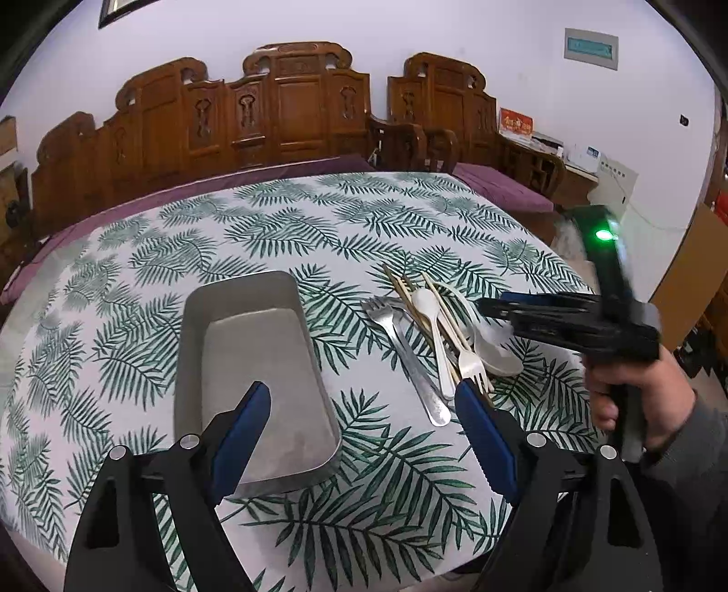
closer: the surface at <287, 442> or the surface at <497, 238> - the surface at <287, 442>
distance from camera to the surface at <195, 355> - 24 cm
3D dist the surface at <179, 245> to the surface at <288, 79> - 110 cm
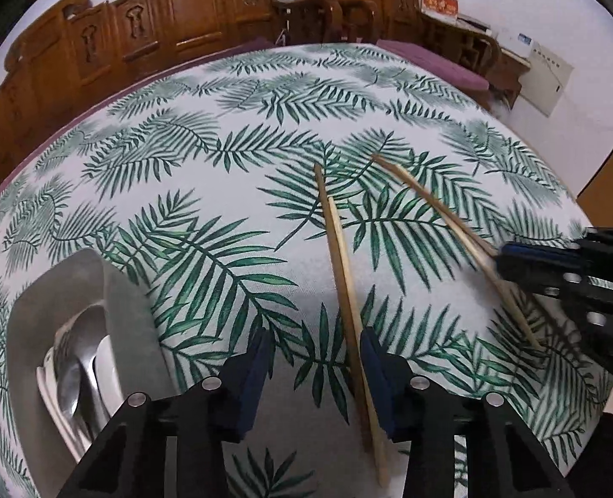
closer: the surface at <506, 294> or the surface at <395, 82> - the surface at <506, 294>
distance from camera to the surface at <252, 192> - 20 cm
3D dist the surface at <395, 82> to the surface at <506, 294> - 36 cm
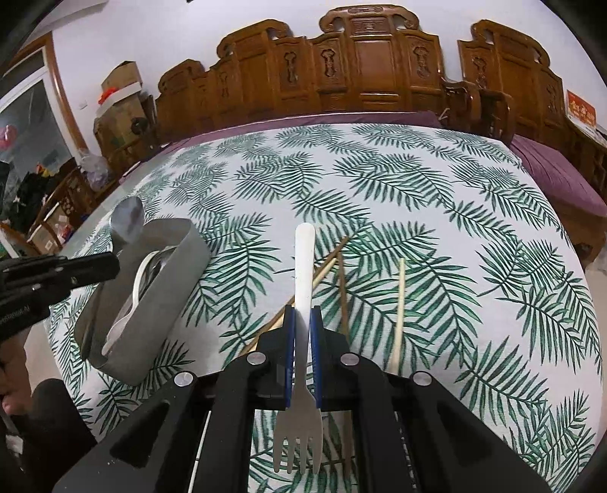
closer: the surface at <370, 229> or the surface at <372, 370> - the surface at <372, 370>
distance from camera to the surface at <421, 251> - 23 cm
3D dist the surface at <372, 370> to the surface at <296, 426> - 6 cm
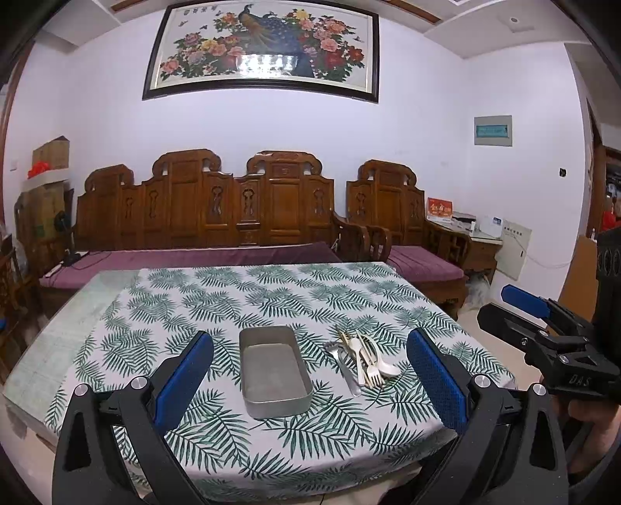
closer: the surface at <170, 405> or the surface at <137, 213> - the surface at <170, 405>
distance from camera to the surface at <335, 292> - 81 cm
3D dist the surface at <284, 440> to the surface at <219, 422> - 12 cm
